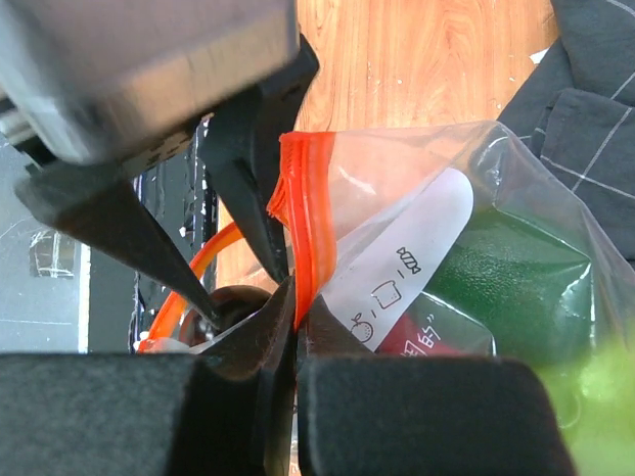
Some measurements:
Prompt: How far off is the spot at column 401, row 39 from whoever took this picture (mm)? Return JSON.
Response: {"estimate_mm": 271}

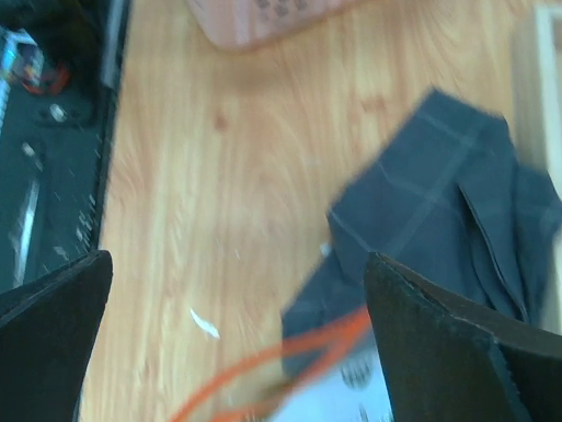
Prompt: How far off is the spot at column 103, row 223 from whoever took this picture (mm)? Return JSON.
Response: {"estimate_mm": 426}

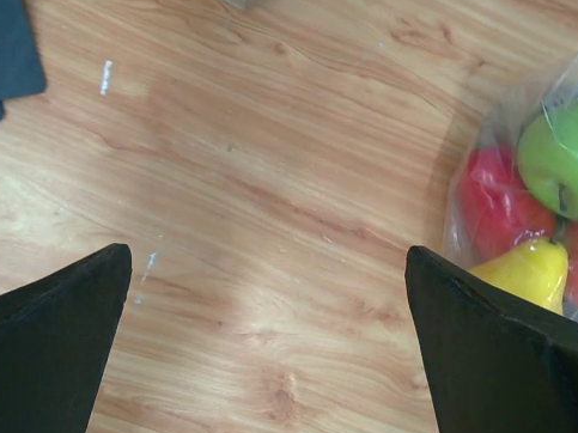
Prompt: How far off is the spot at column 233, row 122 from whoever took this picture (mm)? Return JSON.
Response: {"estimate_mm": 361}

